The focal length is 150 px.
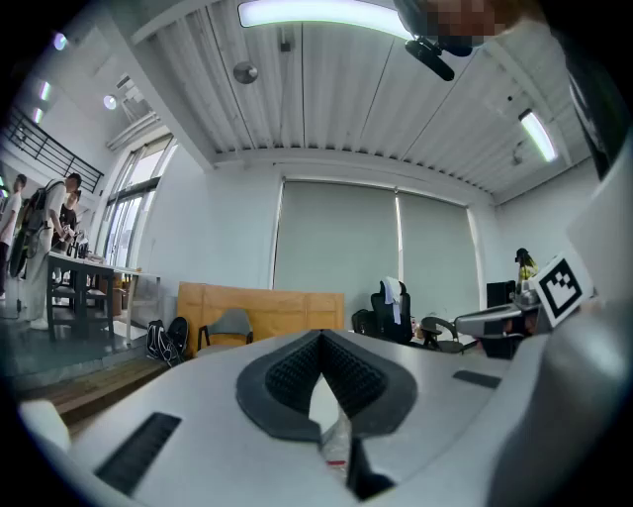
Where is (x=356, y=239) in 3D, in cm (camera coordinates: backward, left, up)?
(-196.5, -51.3, 20.3)

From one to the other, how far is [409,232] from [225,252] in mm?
2568

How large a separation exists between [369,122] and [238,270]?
2.370 meters

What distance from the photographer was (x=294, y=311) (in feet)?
4.978

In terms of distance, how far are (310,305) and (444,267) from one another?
2165 millimetres

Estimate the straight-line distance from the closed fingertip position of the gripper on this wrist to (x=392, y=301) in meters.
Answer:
1.647

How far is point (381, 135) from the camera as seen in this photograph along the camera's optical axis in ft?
5.122

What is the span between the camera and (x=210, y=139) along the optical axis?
153.5 centimetres

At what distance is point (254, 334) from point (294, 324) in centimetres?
45.2

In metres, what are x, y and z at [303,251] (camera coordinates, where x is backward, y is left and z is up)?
(-1.897, 0.193, 0.041)

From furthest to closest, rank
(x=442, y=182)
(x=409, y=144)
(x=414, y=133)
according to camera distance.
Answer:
(x=442, y=182)
(x=409, y=144)
(x=414, y=133)

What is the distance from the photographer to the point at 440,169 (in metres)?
1.911

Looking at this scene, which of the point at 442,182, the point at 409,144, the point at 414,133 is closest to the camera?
the point at 414,133

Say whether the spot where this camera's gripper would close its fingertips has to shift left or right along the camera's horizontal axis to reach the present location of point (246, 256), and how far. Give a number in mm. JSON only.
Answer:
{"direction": "left", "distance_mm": 852}

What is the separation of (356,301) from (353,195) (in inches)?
58.62

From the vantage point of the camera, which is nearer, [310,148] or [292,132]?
[292,132]

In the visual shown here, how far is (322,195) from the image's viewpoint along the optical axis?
2.056 m

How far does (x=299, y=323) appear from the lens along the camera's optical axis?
149.4 centimetres

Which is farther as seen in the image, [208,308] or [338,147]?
[338,147]

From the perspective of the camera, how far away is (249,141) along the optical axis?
1.693m

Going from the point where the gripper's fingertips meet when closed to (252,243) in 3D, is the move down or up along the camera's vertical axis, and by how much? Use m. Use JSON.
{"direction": "up", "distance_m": 0.187}

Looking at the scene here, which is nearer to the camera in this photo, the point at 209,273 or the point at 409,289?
the point at 209,273

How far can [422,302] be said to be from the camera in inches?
73.13

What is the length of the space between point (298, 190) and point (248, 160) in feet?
2.807

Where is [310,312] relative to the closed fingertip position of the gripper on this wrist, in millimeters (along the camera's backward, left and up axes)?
(-1417, 95, -566)

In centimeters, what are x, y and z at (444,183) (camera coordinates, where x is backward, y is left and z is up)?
(-192.5, -211.2, 118.3)

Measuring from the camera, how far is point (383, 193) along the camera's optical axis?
6.971 feet
